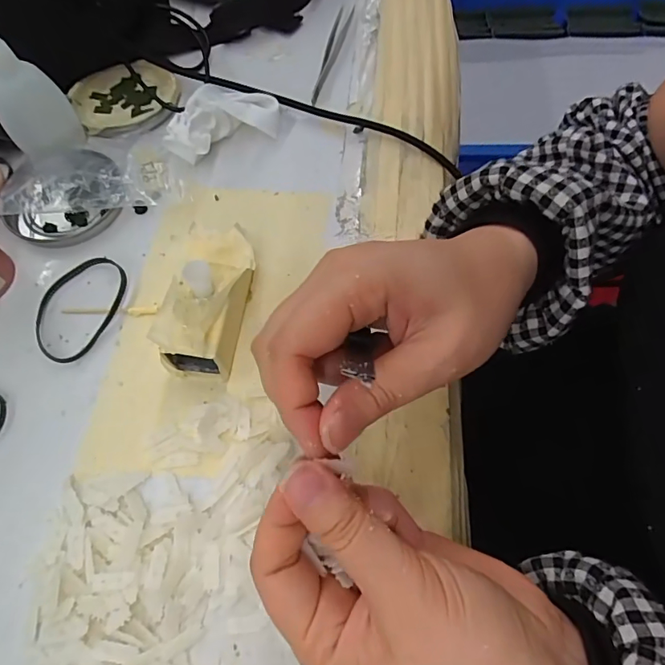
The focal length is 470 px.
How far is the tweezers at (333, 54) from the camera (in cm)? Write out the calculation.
Opposite edges: (344, 8), (311, 103)
True span across the view ~ 8.4 cm
Span in the image = sqrt((344 - 311)**2 + (103 - 8)**2) = 101 px
Depth = focal length * true span / span in the image = 470 * 8.4 / 101 = 39.1 cm
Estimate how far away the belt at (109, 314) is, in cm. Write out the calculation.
Opposite edges: (111, 259), (43, 354)
True span across the view ~ 7.1 cm
Span in the image = sqrt((111 - 43)**2 + (354 - 259)**2) = 117 px
Depth = focal length * true span / span in the image = 470 * 7.1 / 117 = 28.5 cm
